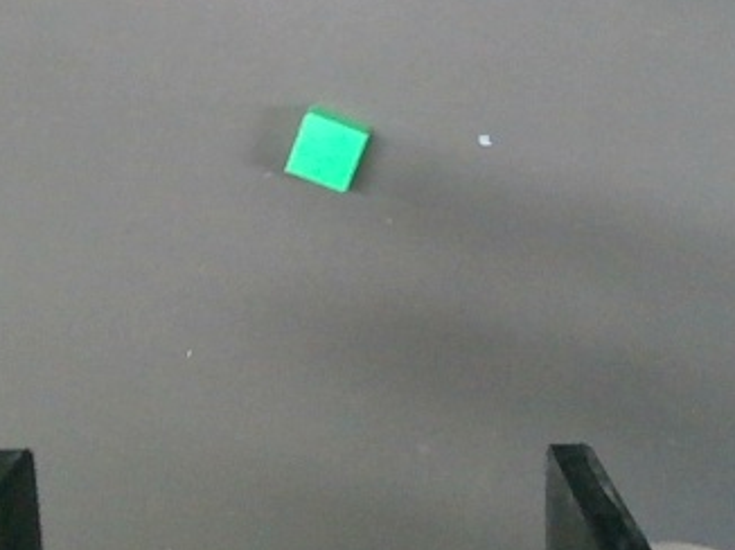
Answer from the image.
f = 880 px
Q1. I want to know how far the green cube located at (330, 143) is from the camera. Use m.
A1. 0.495 m.

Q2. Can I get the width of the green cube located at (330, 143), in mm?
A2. 38 mm.

